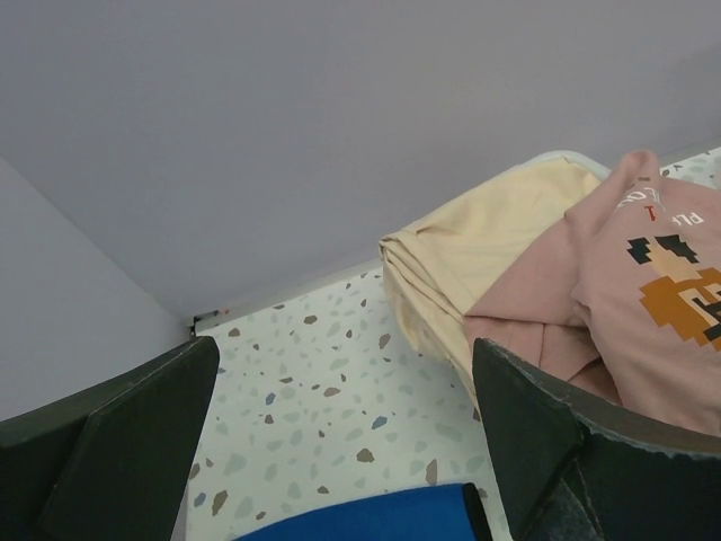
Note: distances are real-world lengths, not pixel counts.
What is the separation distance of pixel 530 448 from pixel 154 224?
0.540m

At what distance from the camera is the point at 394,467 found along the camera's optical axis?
1.486ft

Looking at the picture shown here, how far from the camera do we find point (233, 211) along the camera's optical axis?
21.53 inches

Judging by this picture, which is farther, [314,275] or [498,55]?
[314,275]

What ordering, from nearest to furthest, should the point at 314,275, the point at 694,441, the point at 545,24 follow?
the point at 694,441
the point at 545,24
the point at 314,275

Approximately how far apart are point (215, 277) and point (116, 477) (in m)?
0.560

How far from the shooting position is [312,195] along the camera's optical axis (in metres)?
0.554

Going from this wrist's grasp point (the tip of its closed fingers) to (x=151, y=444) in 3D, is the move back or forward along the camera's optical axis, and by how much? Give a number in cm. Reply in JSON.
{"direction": "back", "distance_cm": 4.7}

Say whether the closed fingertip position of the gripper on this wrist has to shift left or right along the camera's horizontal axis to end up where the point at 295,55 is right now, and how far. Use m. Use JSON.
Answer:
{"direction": "left", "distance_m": 0.062}

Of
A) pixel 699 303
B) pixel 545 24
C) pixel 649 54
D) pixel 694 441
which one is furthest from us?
pixel 649 54

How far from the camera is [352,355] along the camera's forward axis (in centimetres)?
54.8

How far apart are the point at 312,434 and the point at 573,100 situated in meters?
0.503

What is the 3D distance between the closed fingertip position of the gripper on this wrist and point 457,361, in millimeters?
226

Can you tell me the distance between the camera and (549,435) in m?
0.088

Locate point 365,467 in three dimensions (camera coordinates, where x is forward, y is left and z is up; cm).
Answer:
(46.1, 0.2, -20.4)

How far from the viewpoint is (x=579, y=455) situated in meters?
0.076

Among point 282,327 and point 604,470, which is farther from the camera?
point 282,327

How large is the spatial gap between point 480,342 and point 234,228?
481mm

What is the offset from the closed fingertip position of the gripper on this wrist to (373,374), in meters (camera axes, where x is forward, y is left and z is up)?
(0.376, -0.015, -0.096)

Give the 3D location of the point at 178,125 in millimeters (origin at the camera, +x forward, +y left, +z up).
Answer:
(454, 197, 155)

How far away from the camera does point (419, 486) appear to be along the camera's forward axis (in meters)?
0.435

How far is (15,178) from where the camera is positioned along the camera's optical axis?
1.480 ft

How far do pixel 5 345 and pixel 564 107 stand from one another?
0.634 meters

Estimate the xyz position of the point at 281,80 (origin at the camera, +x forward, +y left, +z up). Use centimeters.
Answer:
(44.1, 8.8, 19.5)

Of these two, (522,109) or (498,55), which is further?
(522,109)

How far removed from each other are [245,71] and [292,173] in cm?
12.8

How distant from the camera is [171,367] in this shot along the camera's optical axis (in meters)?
0.113
